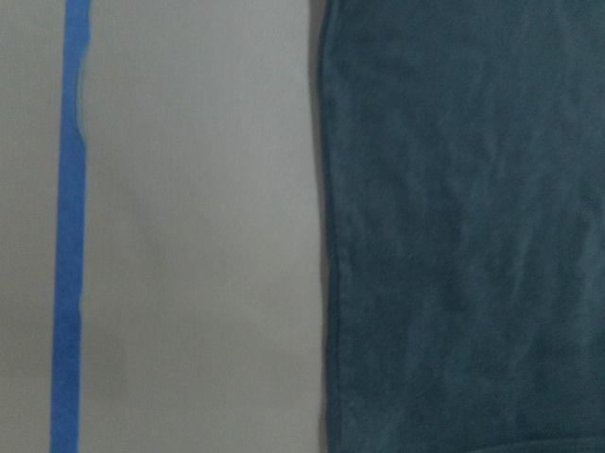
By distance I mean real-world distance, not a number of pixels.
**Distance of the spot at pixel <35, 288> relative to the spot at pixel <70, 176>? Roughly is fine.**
around 5 cm

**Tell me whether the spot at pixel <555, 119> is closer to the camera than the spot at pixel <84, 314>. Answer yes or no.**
no

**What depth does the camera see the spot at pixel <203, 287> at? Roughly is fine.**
around 19 cm

